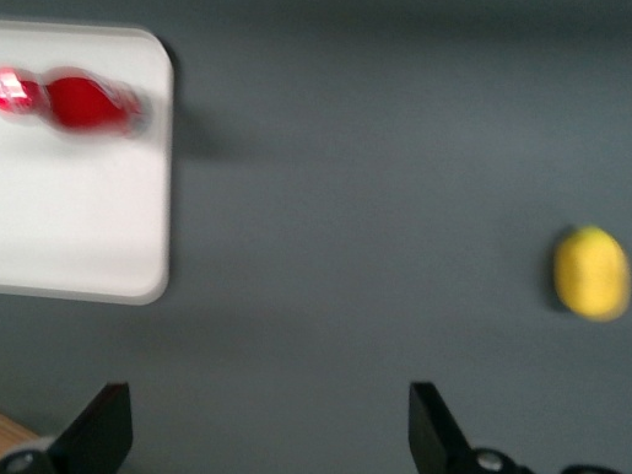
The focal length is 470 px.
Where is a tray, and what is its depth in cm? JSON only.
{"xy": [19, 216], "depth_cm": 48.9}
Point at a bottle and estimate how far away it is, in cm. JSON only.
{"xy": [80, 102], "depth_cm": 36.5}
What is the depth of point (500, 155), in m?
0.466
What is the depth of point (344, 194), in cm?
47.7
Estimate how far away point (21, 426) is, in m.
0.526
